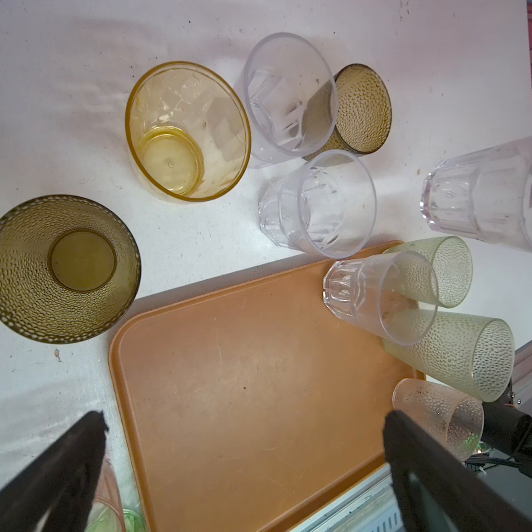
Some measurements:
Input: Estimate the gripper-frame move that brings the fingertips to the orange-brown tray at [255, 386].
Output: 0.015 m right; 0.167 m down; 0.167 m forward.
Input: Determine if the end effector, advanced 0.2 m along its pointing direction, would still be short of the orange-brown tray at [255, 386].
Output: No.
